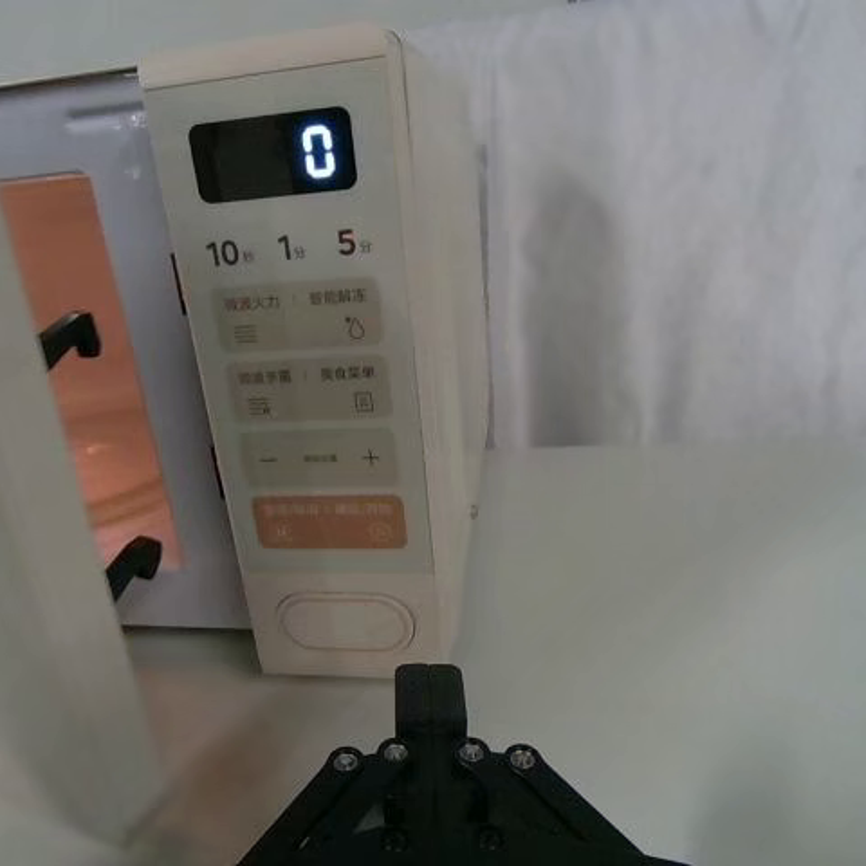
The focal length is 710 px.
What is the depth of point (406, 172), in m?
0.223
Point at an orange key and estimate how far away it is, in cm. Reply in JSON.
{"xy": [331, 524], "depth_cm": 27.0}
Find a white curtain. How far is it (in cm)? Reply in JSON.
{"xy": [718, 215], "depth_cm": 52.4}
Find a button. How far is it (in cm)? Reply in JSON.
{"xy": [345, 621], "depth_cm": 28.8}
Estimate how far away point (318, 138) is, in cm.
21.7
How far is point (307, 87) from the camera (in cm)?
21.2
